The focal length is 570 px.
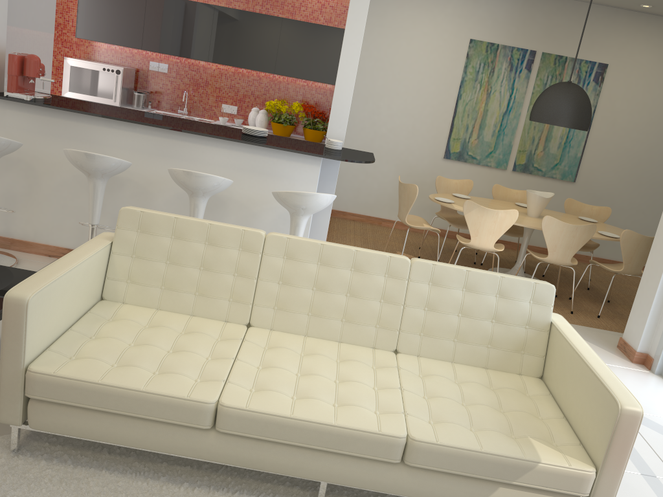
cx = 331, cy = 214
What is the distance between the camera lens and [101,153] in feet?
14.4

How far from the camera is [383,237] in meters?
7.08

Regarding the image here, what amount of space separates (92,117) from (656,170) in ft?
22.0

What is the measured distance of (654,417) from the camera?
12.4ft

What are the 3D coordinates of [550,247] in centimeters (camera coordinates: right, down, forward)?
(206, 31, 541)

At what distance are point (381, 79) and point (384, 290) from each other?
470cm

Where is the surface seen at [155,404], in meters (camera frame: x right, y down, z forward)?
(-0.71, 0.76, 2.30)

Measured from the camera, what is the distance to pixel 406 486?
7.73 ft

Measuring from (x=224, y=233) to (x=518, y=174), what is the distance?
5.36m

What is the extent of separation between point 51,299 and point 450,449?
177 cm

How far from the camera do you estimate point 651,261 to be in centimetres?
461

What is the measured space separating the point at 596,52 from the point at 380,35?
2.67 meters

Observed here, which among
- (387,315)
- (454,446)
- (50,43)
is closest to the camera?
(454,446)

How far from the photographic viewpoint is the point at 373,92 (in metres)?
7.25

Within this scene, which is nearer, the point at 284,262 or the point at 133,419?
the point at 133,419

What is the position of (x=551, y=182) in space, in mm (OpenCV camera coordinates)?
(2861, -414, 7438)

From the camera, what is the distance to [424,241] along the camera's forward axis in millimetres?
7257

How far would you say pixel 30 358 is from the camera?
2.35m

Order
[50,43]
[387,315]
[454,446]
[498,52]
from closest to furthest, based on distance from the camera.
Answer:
1. [454,446]
2. [387,315]
3. [50,43]
4. [498,52]

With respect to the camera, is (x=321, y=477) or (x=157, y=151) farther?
(x=157, y=151)

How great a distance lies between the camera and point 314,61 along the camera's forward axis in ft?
22.5

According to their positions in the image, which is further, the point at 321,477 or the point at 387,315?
the point at 387,315

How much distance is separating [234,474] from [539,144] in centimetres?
604
